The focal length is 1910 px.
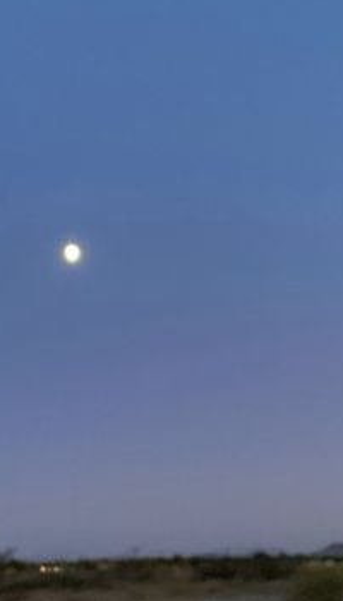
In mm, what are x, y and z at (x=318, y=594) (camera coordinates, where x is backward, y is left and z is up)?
(-34394, -2635, -5289)

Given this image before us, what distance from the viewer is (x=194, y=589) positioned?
2031 inches

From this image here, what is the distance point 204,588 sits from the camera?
2088 inches

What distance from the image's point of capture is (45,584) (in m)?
59.3

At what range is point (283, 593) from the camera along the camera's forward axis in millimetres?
42297

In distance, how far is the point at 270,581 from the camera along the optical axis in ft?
192

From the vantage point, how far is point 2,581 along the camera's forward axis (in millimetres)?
63603

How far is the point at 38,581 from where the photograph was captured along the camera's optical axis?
2441 inches

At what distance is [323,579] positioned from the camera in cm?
3577

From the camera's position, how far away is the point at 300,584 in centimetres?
3614
